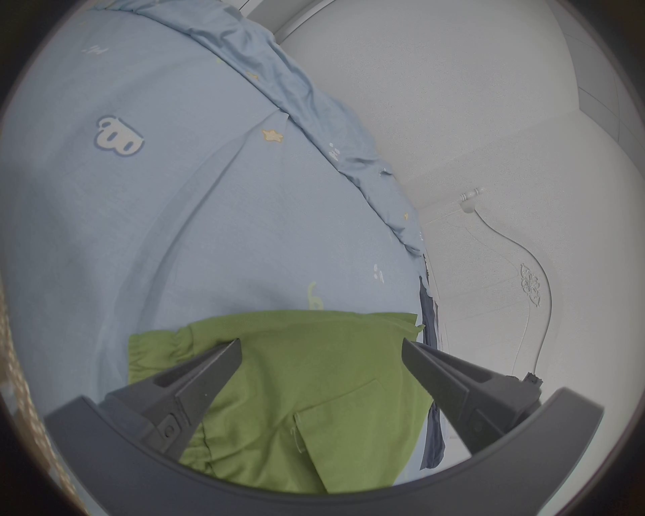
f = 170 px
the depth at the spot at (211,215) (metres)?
Roughly 0.119 m.
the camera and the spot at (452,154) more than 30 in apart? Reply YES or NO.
YES
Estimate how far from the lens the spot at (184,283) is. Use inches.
It's about 3.6 in away.
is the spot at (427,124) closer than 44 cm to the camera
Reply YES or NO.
NO
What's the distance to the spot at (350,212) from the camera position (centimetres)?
Close to 33.2 cm.
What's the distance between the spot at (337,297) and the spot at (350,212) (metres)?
I'd say 0.187 m.
